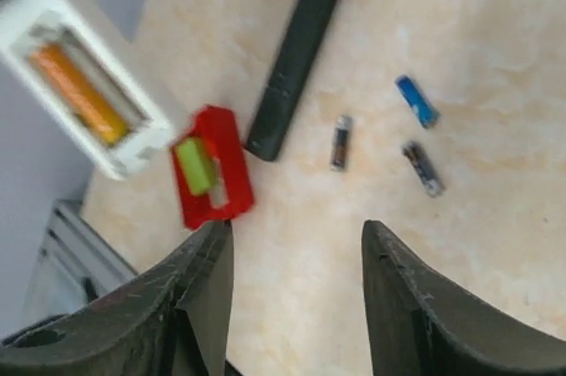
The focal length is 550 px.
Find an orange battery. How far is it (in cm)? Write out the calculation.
Pixel: (68, 81)
Opposite edges: (40, 49), (119, 140)
Size in the image = √((119 - 40)² + (140 - 49)²) = 121 px
Real size ≈ 4.3 cm
Depth = focal length · real size / size in the image = 550 · 4.3 / 121 = 19.5 cm
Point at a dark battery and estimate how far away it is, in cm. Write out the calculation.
Pixel: (413, 152)
Opposite edges: (408, 143), (440, 194)
Size in the image = √((440 - 408)² + (194 - 143)²) = 60 px
Real size ≈ 4.2 cm
Depth = focal length · real size / size in the image = 550 · 4.2 / 60 = 38.5 cm
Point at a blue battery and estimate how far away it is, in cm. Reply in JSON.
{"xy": [425, 112], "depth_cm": 37.6}
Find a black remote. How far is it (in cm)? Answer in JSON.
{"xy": [310, 19], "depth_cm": 45.1}
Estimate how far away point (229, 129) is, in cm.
50.1
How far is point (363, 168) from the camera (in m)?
0.415
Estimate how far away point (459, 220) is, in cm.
36.1
